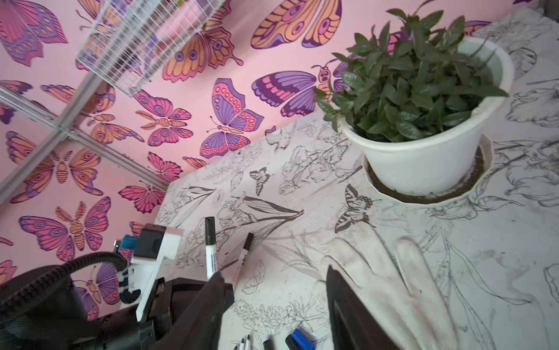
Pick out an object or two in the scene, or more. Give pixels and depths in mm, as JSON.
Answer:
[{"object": "white glove", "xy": [396, 291], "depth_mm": 254}]

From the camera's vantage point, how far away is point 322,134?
0.49 metres

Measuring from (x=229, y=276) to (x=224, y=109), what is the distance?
41.8 cm

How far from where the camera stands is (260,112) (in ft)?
1.90

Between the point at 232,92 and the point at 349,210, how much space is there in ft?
1.35

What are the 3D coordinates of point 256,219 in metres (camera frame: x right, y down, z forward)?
(-0.043, 0.107, 0.468)

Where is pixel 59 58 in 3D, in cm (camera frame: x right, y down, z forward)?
(-55.3, -27.1, 50.4)

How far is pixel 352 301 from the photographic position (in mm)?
73

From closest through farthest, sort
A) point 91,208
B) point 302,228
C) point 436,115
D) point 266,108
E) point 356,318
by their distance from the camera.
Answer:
point 356,318
point 436,115
point 302,228
point 266,108
point 91,208

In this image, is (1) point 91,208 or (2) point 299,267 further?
(1) point 91,208

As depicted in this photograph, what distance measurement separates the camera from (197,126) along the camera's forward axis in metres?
0.64

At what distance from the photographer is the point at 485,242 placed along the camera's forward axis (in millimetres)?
235

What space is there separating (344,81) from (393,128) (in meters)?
0.07

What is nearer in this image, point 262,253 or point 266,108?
point 262,253

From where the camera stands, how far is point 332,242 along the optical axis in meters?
0.34

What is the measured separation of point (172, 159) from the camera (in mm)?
779

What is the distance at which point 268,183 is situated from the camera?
0.51 metres

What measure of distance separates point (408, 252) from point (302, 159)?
276 mm
